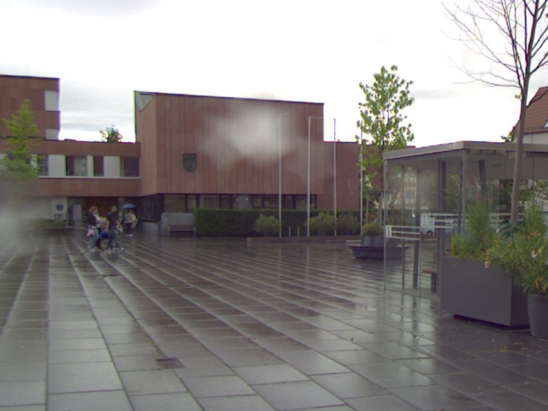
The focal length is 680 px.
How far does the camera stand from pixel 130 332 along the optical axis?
8.50 m

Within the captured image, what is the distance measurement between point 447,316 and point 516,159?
3981 millimetres

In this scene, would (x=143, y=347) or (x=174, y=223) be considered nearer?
(x=143, y=347)

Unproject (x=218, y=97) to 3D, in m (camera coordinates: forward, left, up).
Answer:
(49.55, 3.76, 7.34)

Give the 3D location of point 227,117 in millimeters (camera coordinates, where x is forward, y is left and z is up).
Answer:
(49734, 3200, 6019)

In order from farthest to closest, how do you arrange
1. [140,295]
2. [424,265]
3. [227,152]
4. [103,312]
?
1. [227,152]
2. [424,265]
3. [140,295]
4. [103,312]

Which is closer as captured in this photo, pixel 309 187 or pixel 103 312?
pixel 103 312

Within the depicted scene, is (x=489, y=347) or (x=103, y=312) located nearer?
(x=489, y=347)

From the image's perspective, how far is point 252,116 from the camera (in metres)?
50.2

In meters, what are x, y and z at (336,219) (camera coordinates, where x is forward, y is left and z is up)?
(46.69, -4.34, -0.92)

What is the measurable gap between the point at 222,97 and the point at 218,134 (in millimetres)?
2541

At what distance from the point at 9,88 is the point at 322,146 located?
99.8 ft

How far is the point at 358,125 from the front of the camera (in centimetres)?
2605

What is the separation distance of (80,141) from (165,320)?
4825 cm

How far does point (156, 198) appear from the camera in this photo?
161 ft

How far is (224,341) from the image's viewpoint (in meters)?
7.92

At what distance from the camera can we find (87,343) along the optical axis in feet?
25.5

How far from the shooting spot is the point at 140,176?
56818mm

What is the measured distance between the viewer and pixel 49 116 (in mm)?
65385

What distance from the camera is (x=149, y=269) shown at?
17790 millimetres

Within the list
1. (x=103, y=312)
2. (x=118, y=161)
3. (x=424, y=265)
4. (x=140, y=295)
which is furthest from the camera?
(x=118, y=161)

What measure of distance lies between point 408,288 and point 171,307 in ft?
17.5

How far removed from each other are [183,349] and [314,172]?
44.6 metres
